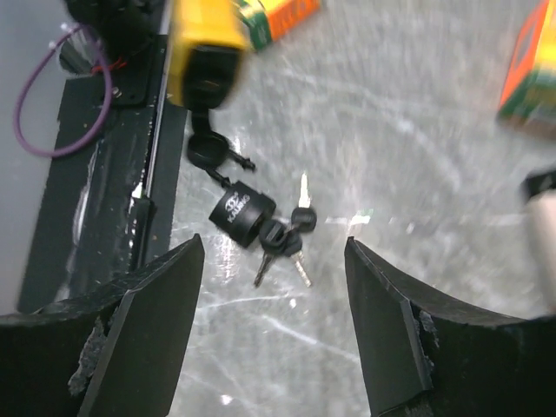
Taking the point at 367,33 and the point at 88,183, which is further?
the point at 367,33

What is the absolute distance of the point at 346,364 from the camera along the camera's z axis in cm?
31.5

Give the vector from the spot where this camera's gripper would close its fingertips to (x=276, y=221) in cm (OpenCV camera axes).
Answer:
(-0.2, -0.4, 19.8)

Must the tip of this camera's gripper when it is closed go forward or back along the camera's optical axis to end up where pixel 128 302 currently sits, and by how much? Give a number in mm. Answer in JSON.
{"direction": "back", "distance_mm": 67}

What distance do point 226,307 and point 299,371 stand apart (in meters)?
0.09

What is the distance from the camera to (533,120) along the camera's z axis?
14.35 inches

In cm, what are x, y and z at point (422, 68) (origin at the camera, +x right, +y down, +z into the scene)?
(17.0, -17.0, 41.6)

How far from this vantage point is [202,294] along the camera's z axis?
0.35 metres

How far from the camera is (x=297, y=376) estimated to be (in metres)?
0.32

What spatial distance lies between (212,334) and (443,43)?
1.430ft

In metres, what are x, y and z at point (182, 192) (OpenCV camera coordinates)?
(-0.115, -0.016, 0.386)

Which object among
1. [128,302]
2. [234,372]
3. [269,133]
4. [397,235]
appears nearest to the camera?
[128,302]

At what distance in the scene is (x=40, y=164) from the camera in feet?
1.34

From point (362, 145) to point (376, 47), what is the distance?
0.468ft

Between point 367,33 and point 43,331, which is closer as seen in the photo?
point 43,331

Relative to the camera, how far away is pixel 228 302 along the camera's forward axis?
1.122 feet

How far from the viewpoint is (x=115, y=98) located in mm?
426

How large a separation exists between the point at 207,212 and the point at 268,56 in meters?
0.22

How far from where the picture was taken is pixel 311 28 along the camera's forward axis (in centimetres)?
45.0

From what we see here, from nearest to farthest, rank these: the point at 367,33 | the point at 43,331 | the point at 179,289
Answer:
the point at 43,331 → the point at 179,289 → the point at 367,33

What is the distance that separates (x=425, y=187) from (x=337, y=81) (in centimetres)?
16.7

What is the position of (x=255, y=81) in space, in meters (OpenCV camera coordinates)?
(-0.036, -0.158, 0.429)

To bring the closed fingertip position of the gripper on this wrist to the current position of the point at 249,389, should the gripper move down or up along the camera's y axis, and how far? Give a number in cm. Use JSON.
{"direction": "down", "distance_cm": 15.1}

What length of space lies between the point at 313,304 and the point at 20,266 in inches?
12.54

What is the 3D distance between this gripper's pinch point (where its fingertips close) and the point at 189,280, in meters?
0.04

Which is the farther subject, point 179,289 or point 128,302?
point 179,289

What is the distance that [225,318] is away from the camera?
33.7cm
